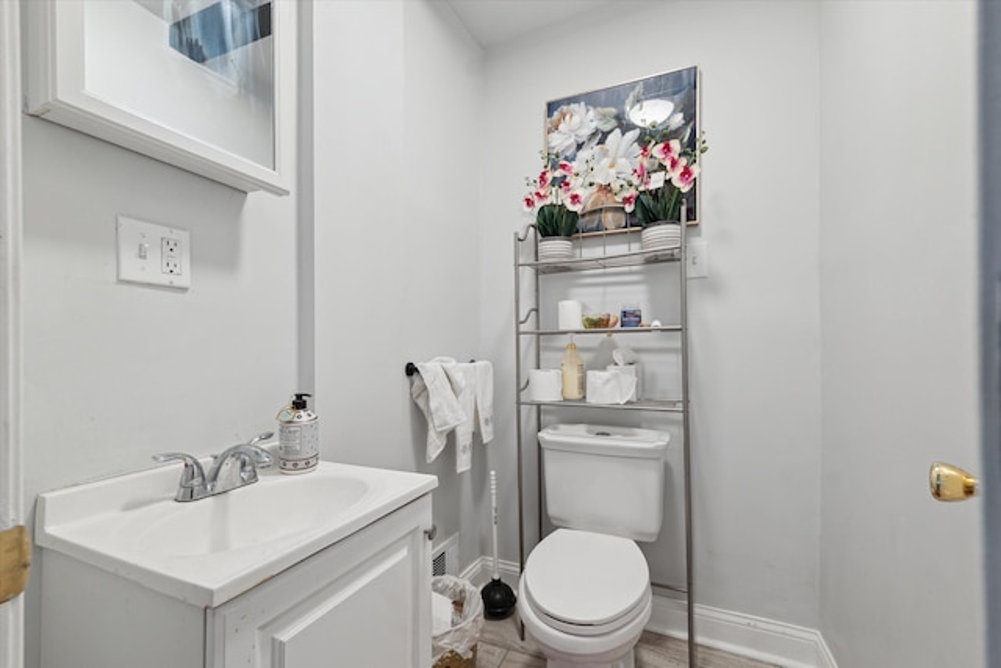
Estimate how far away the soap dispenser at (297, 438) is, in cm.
104.2
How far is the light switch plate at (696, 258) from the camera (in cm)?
166.7
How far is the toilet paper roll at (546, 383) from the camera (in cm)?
171.9
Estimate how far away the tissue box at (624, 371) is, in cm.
163.5
